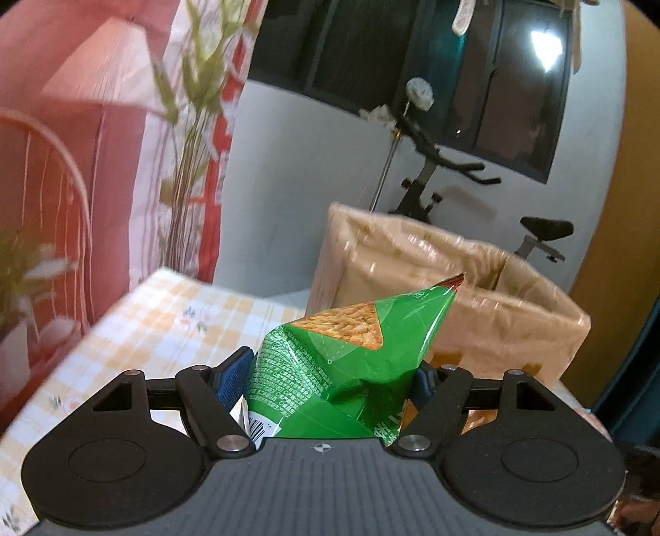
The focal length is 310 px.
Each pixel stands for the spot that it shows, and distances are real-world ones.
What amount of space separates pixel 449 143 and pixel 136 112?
5.356ft

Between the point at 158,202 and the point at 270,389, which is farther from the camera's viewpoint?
the point at 158,202

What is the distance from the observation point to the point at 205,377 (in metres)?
0.098

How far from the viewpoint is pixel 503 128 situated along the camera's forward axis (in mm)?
1282

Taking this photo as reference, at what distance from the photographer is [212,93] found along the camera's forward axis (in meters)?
0.549

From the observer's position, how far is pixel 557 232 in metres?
0.896

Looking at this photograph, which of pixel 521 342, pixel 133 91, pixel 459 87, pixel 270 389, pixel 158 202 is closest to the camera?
pixel 270 389

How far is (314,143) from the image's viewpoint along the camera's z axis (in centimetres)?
129.5

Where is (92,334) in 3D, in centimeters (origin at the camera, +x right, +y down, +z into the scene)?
(-32.2, 7.5, 34.0)

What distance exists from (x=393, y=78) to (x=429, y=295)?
191.6 cm

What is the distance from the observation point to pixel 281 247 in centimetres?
144.4

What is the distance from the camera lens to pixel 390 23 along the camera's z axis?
1326 millimetres

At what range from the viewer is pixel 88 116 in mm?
259

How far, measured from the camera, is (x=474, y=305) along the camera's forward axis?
0.726 feet

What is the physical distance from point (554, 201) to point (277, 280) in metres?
1.413

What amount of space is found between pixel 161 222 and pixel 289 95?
85.2 centimetres

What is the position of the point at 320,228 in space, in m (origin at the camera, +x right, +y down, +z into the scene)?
(-0.009, -0.266, 1.568)

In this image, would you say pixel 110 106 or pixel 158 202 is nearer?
pixel 110 106

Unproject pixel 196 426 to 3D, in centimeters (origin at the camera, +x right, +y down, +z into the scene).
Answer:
(-3.1, 3.7, 6.6)

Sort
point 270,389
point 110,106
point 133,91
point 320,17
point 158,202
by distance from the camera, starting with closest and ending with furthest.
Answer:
point 270,389
point 110,106
point 133,91
point 158,202
point 320,17

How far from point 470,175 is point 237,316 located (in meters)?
1.342

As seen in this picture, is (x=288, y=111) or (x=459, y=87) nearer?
(x=288, y=111)

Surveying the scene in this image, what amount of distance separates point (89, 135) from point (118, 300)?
301 mm
